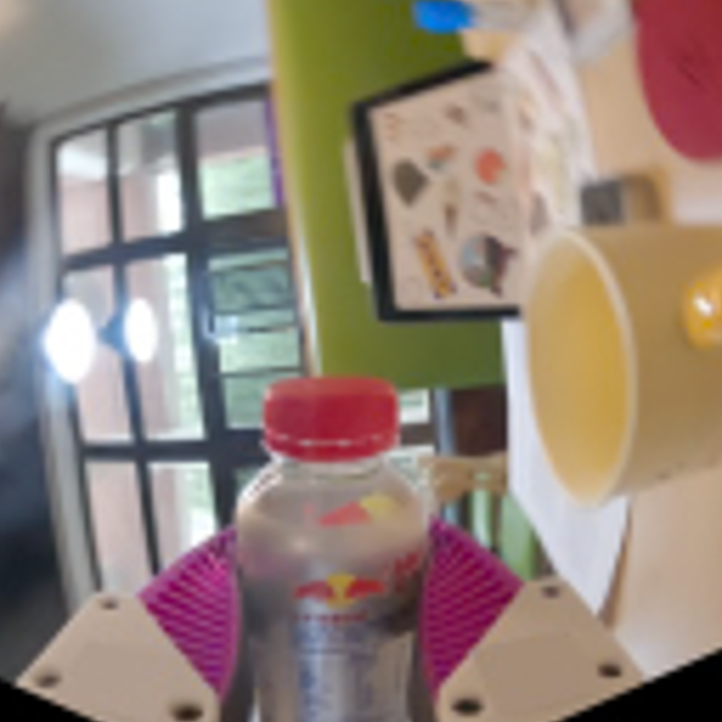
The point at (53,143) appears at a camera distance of 111 in.
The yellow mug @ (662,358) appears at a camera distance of 4 in.
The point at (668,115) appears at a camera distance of 6 in.
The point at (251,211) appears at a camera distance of 115 in.
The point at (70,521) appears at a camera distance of 114 in.
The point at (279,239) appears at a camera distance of 115 in.
